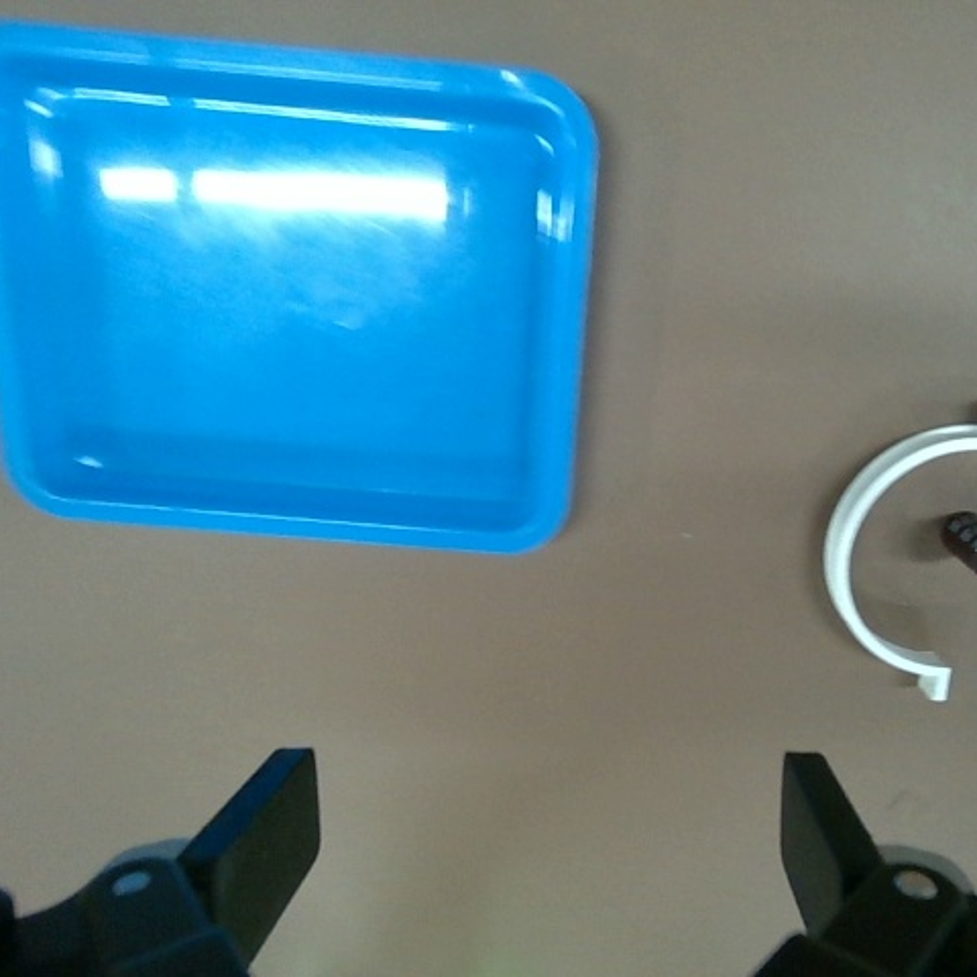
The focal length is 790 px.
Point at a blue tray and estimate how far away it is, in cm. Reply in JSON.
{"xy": [281, 279], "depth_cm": 45.3}
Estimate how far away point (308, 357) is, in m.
0.467
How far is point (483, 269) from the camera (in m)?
0.453
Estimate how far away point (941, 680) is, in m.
0.509
